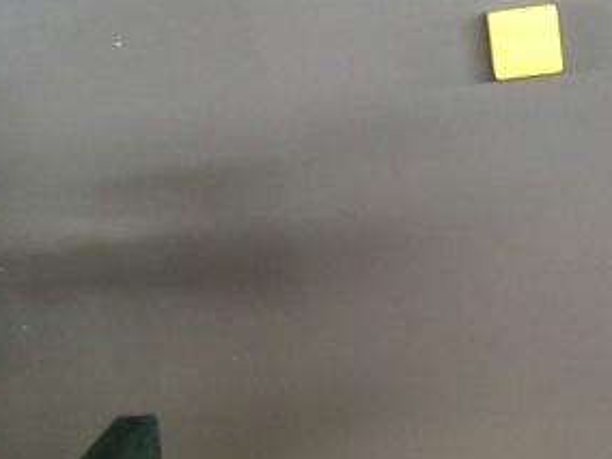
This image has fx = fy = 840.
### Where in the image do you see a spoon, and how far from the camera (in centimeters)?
I don't see the spoon anywhere in the frame.

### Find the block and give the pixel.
x=522, y=44

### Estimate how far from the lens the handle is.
The camera can't see the handle from here.

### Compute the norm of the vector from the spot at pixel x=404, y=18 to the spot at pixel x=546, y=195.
The distance is about 18.3 centimetres.

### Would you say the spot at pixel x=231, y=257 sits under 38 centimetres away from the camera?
no

